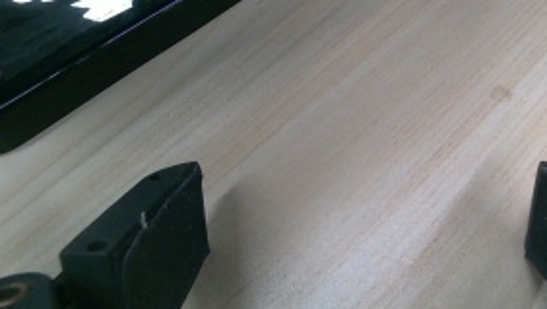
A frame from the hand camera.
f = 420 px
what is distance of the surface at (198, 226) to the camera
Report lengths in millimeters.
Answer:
approx. 89 mm
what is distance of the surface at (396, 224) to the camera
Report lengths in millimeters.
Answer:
approx. 102 mm
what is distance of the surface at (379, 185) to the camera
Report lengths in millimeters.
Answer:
approx. 108 mm
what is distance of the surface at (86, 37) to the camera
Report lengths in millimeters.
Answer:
approx. 125 mm
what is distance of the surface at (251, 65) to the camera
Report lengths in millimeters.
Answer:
approx. 132 mm
